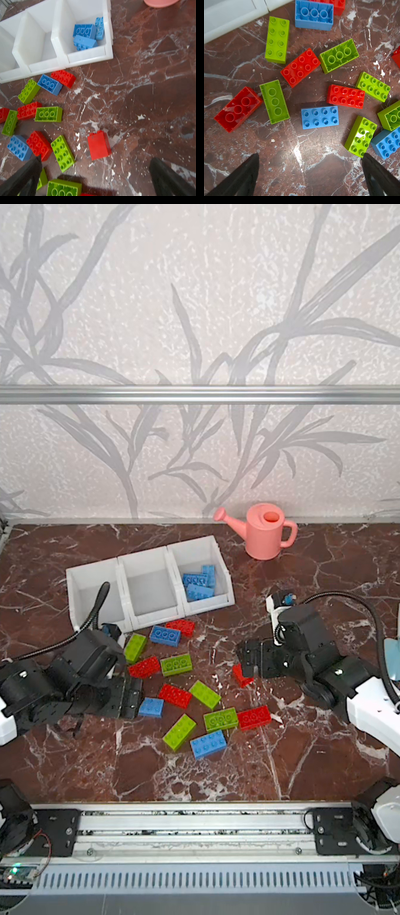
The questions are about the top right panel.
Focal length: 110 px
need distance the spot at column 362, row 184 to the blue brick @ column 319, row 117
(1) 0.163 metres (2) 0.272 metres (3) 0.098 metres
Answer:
1
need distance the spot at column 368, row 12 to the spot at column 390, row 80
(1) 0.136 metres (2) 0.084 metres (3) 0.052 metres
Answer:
1
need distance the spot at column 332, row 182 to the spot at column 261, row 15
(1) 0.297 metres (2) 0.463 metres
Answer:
1
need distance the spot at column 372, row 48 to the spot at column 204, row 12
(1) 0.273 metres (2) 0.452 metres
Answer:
1
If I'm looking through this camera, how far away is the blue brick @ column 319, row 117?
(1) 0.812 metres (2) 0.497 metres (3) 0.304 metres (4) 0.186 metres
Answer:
4
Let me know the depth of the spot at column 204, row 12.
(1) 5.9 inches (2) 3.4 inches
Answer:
1
